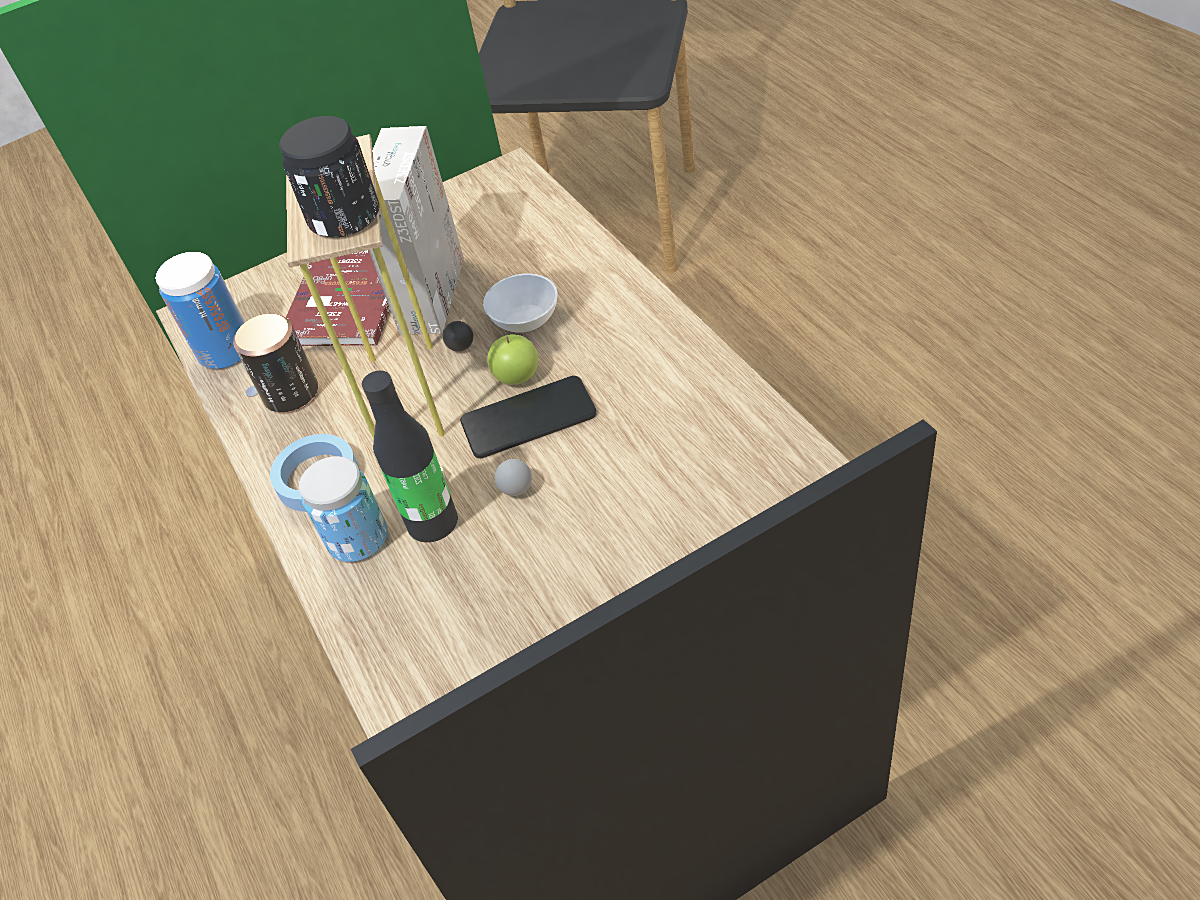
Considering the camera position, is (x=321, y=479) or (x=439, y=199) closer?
(x=321, y=479)

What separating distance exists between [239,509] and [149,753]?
1.750 ft

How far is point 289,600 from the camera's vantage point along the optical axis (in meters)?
2.140

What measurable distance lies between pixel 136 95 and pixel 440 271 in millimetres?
491

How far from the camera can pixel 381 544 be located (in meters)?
1.279

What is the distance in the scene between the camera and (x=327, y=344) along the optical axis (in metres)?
1.526

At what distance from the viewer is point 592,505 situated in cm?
128.6

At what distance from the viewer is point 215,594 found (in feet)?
7.127

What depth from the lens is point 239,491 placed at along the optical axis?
234.1 centimetres

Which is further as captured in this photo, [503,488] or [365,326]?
[365,326]

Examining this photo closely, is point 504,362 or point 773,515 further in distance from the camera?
point 504,362

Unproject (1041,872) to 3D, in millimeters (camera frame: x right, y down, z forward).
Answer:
(639, 612, 1640)

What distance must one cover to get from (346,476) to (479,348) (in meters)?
0.332

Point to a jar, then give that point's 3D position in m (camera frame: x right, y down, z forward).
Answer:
(329, 176), at (-0.262, -0.265, 1.097)

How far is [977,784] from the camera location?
5.699 ft

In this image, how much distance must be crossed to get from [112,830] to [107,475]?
0.830 meters

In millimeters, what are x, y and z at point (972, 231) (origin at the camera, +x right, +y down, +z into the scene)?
(845, -495, 2570)

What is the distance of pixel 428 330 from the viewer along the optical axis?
150.9cm
